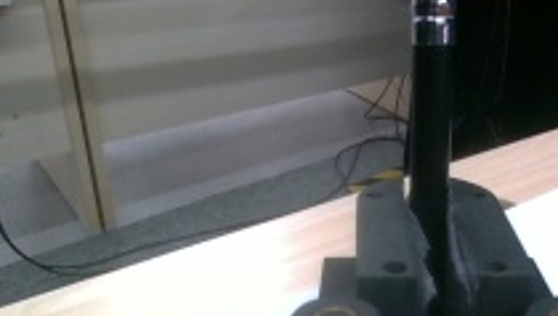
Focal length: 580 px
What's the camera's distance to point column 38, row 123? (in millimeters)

About 1316 mm from the camera.

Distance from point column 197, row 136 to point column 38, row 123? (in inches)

Roughly 22.8 in in a straight line.

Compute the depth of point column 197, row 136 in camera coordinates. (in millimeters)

Depth: 1832 mm.

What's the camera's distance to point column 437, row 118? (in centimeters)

8.7 cm or so.

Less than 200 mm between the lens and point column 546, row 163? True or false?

false

